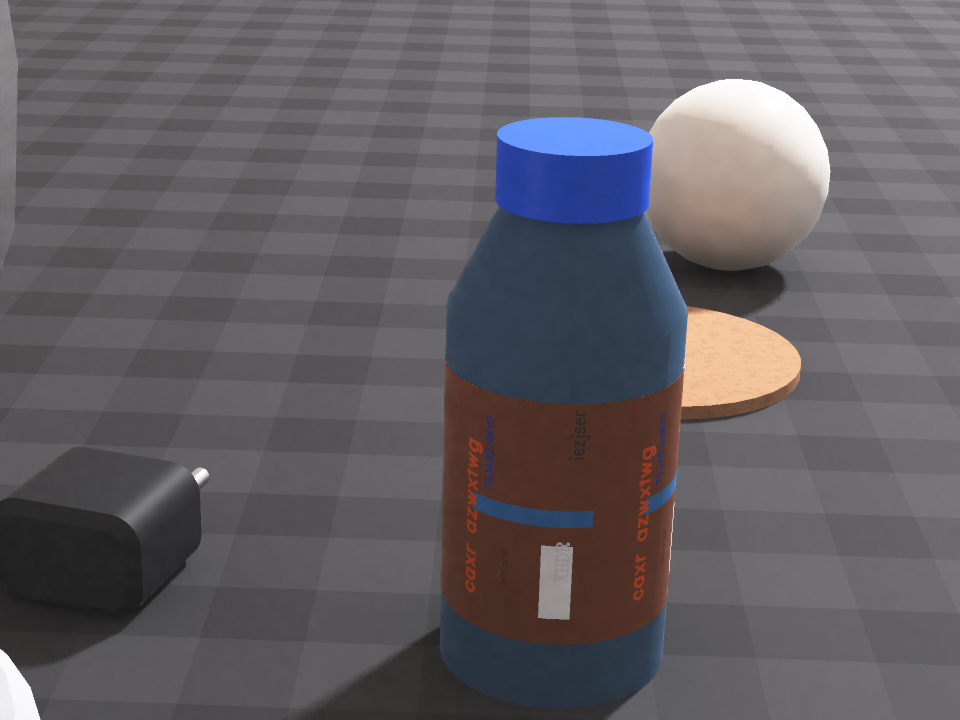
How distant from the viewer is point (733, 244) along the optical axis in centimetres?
58.9

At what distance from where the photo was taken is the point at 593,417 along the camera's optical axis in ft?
1.080

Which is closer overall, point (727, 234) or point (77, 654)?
point (77, 654)

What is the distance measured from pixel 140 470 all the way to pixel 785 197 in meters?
0.271

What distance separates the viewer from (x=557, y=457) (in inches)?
13.06

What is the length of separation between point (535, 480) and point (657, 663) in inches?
2.27

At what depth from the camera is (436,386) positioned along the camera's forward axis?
51.0 cm

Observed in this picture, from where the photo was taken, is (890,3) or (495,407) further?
(890,3)

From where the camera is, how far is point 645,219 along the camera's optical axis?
336 millimetres

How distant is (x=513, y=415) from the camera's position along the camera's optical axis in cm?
33.1

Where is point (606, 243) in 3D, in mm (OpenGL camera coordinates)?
(24, 22, -326)

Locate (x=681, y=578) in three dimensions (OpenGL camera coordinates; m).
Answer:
(0.047, -0.051, -0.405)

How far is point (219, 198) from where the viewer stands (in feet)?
2.247

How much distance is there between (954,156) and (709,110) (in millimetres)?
234

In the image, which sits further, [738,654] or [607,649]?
[738,654]

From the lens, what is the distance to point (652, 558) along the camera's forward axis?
35.0 centimetres

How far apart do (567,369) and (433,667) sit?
79 mm
